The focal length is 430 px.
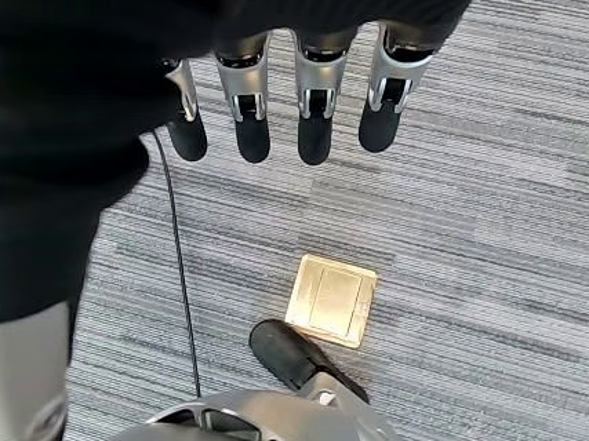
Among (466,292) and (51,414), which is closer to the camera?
(51,414)

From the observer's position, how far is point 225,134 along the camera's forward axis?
0.66 m

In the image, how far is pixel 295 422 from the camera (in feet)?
0.68

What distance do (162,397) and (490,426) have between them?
44.6 cm

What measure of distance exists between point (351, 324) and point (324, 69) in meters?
0.49

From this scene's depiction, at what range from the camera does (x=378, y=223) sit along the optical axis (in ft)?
2.03

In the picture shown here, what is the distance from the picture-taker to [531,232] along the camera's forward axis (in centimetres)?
59.9

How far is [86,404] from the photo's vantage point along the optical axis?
603 mm

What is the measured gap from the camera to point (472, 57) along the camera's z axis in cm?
64.6

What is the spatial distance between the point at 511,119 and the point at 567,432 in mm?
420

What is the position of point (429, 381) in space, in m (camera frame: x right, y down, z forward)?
(0.182, 0.218, 0.583)

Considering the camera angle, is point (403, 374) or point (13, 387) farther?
point (403, 374)

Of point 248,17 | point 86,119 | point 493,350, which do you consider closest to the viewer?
point 86,119

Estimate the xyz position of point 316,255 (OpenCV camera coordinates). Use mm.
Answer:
(31, 50, 616)

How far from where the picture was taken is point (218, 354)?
1.978 ft

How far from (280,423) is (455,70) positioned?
0.59 meters

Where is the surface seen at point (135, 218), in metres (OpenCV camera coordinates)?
(-0.237, -0.003, 0.644)

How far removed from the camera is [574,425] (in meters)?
0.56

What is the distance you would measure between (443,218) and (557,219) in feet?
0.48

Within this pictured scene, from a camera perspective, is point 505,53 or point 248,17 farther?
point 505,53

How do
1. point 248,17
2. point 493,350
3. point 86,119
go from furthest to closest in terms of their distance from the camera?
point 493,350, point 248,17, point 86,119

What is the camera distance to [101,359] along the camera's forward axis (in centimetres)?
61.2

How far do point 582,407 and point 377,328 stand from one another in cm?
27.4
